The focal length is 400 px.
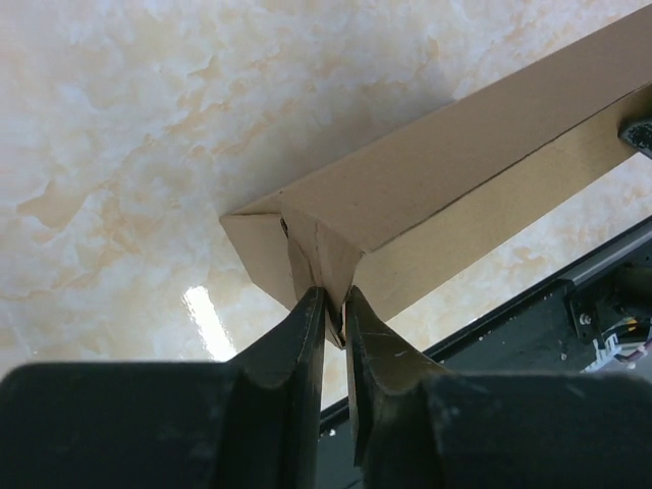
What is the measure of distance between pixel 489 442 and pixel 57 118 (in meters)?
0.329

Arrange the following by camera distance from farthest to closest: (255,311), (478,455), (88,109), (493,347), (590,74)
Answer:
(493,347) > (255,311) > (88,109) > (590,74) > (478,455)

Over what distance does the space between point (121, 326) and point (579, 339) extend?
0.498m

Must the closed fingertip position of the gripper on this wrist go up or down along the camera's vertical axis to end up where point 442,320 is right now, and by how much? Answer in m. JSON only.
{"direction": "down", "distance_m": 0.058}

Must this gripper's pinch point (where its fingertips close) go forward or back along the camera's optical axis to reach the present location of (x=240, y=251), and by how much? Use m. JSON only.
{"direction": "forward", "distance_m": 0.153}

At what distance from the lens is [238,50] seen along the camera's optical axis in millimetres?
314

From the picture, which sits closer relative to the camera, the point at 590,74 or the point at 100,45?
the point at 590,74

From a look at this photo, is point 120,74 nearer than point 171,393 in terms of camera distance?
No

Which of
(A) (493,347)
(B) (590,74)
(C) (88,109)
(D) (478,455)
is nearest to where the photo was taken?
(D) (478,455)

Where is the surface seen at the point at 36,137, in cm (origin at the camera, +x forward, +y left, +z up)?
(26.7, 20.0, 7.3)

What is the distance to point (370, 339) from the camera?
9.3 cm

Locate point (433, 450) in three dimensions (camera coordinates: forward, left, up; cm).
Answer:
(3.6, -0.9, -1.9)

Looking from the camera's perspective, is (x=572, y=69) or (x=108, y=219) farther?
(x=108, y=219)

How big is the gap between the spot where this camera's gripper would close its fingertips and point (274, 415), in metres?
0.100

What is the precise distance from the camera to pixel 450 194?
0.125 meters

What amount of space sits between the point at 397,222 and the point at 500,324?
1.219ft

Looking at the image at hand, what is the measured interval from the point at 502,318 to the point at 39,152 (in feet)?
1.472

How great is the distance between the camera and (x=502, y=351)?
0.439 metres

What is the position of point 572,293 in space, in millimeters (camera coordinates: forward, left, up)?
(466, -285, -58)

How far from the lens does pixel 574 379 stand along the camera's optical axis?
0.033 metres

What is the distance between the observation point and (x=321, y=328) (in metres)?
0.129

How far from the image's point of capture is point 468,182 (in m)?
0.129

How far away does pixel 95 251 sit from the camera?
0.933 ft

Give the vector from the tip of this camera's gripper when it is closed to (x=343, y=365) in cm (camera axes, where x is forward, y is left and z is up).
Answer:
(21.9, -1.1, -9.2)

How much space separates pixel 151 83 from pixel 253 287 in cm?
17.4

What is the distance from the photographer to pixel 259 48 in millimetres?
319

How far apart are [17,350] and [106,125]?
168 millimetres
